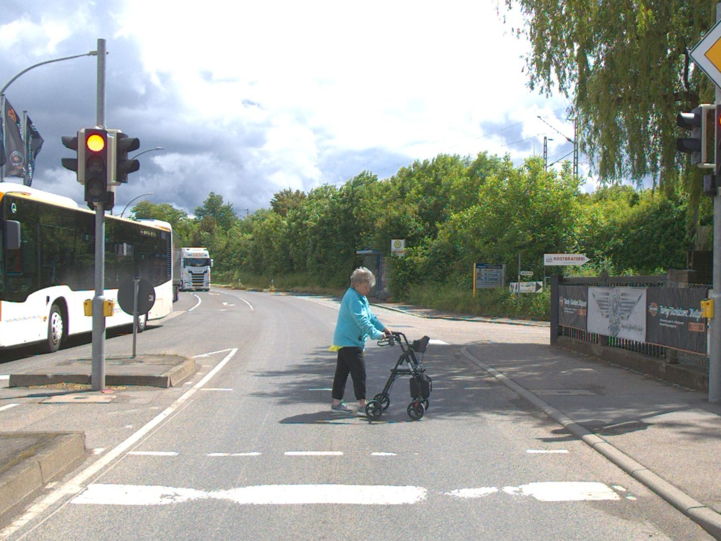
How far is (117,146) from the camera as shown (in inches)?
400

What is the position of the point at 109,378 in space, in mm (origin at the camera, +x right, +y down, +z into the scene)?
(-3245, 1331, 10539)

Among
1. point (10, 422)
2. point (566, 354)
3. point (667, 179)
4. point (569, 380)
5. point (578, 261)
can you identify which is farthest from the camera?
point (578, 261)

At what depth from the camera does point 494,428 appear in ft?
26.1

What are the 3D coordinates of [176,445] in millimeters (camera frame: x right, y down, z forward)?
(-1637, 1487, 7222)

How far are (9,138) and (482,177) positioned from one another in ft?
71.2

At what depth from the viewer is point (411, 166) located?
2242 inches

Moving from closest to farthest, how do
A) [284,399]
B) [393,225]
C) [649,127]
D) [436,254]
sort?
[284,399] < [649,127] < [436,254] < [393,225]

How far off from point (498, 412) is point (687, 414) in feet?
6.53

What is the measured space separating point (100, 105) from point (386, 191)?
41.4m

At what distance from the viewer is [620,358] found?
13.1 m

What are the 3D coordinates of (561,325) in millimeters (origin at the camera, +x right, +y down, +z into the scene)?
(4249, 1117, 16905)

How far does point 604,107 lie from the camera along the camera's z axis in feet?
54.3

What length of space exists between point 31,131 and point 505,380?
30.3 metres

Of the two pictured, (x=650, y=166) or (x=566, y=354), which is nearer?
(x=566, y=354)

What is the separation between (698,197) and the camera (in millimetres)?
19857

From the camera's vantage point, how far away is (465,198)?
4046 centimetres

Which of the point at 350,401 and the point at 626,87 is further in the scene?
the point at 626,87

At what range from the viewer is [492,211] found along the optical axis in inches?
1501

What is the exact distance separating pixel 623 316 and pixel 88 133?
8521 millimetres

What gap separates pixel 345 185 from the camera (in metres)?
65.4

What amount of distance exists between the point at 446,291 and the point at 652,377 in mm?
27938

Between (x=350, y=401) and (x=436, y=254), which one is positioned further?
(x=436, y=254)
